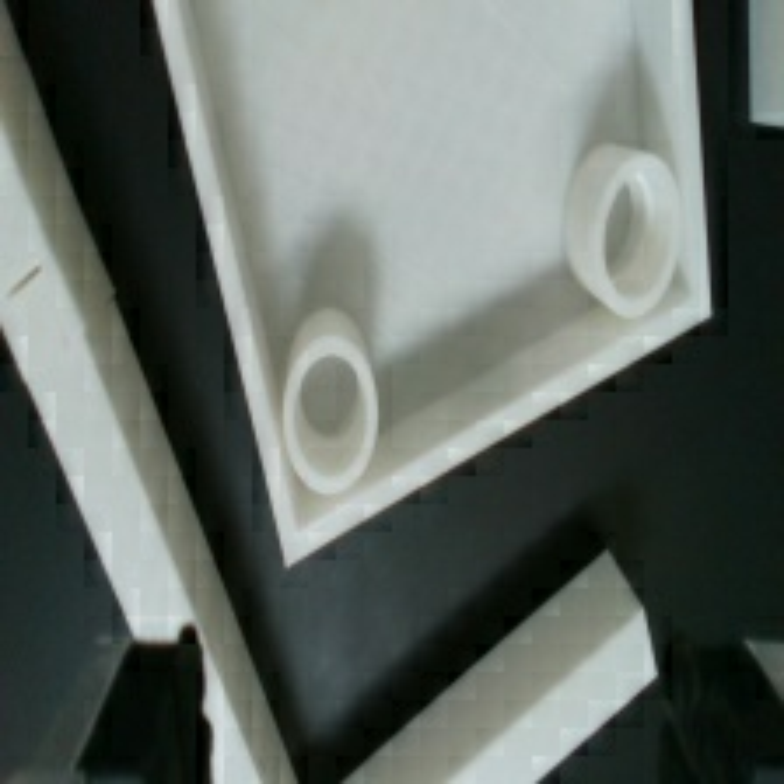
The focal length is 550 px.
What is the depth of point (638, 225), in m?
0.213
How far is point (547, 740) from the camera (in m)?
0.227
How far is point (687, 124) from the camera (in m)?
0.194
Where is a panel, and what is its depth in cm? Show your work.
Pixel: (386, 176)
Opposite edges: (222, 283), (702, 169)
Apparent size = sqrt((702 - 222)^2 + (283 - 169)^2) = 493 px
Physical size: about 16.8 cm
Distance from the camera = focal length * physical size / apparent size = 550 * 16.8 / 493 = 18.7 cm
